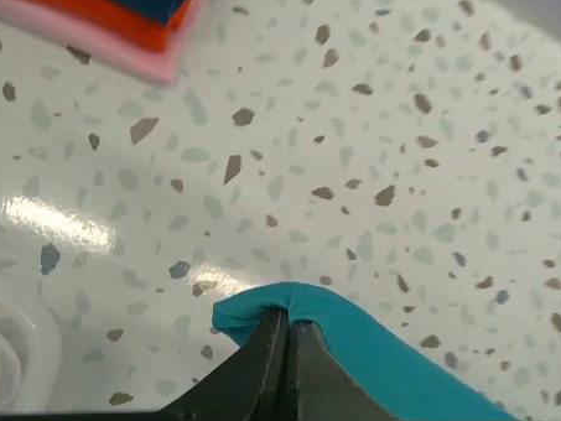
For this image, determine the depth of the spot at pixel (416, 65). The camera is 46.1 centimeters from the spot at pixel (416, 65).
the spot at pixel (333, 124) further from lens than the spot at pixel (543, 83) No
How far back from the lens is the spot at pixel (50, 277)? Looks like 34.5 centimeters.
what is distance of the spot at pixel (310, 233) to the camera Estimated at 39.9 centimeters.
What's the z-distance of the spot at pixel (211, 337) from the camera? 36.2 centimeters.
